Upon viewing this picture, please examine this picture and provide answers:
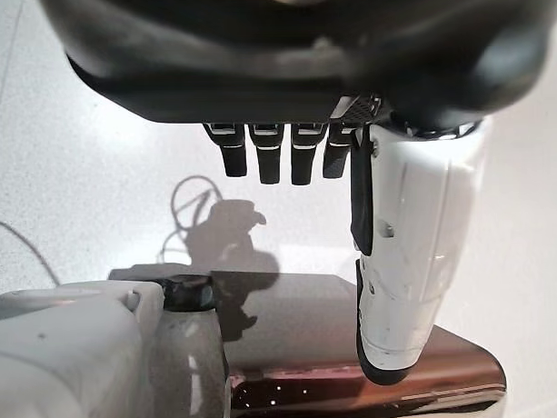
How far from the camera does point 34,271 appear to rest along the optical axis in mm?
508

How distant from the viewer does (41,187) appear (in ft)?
1.75

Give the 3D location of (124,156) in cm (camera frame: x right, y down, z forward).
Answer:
(-29.9, -10.1, 58.0)

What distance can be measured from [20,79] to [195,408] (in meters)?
0.68

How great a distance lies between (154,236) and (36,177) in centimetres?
22.3

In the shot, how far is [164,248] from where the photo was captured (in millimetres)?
566

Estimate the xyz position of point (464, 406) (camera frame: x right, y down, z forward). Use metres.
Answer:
(0.166, 0.176, 0.261)

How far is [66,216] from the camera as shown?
21.07 inches

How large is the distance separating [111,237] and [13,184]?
7.24 inches

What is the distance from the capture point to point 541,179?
877 millimetres

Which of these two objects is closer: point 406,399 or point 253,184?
point 406,399

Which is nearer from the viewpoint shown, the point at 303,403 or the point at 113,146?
the point at 303,403

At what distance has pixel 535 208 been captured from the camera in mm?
847

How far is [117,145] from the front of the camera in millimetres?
580

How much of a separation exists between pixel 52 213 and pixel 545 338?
1184 mm

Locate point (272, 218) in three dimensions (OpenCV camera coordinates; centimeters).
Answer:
(-1.4, 2.1, 63.5)

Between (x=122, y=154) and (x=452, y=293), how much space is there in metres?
0.80

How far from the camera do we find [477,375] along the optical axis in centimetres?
26.9

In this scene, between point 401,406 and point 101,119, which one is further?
point 101,119

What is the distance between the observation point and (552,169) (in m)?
0.90
